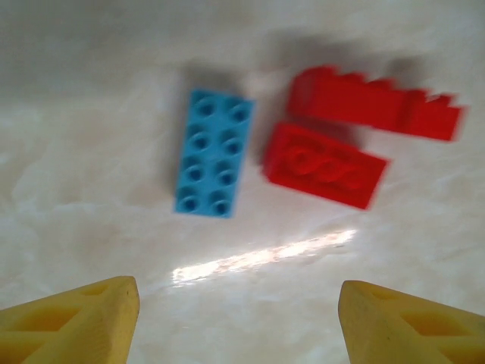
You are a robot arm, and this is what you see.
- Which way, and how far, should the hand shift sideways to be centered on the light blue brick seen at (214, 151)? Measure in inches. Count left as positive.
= +0.5
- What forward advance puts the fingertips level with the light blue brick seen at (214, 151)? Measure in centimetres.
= 7.2
